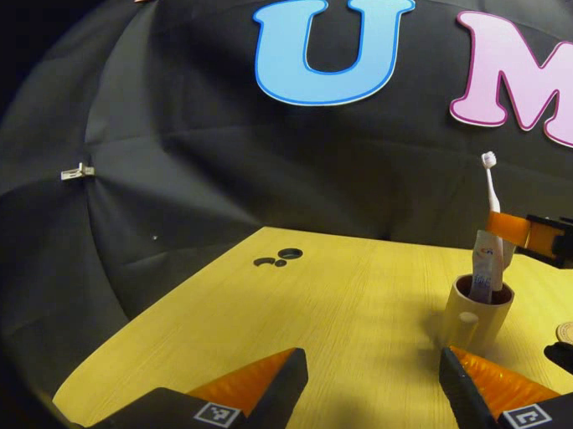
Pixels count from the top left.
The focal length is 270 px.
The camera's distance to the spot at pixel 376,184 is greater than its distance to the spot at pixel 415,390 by 32cm.
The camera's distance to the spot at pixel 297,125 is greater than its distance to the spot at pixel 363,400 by 32cm.
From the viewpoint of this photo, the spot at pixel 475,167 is 41cm away.
